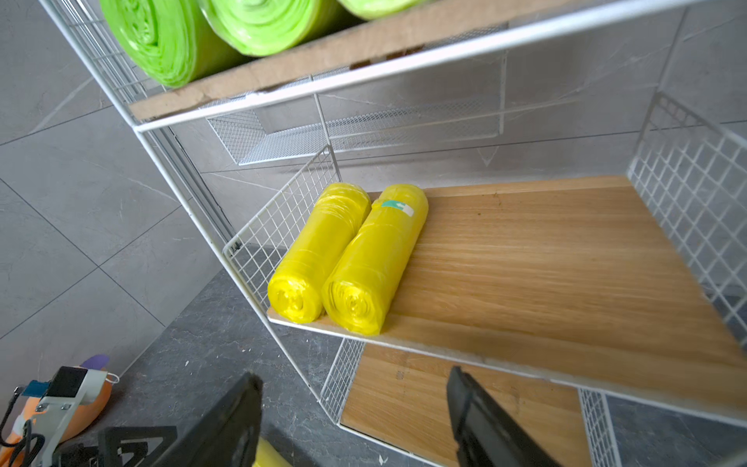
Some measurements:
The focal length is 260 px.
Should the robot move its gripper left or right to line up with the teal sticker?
right
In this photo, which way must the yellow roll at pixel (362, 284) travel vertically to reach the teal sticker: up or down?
up
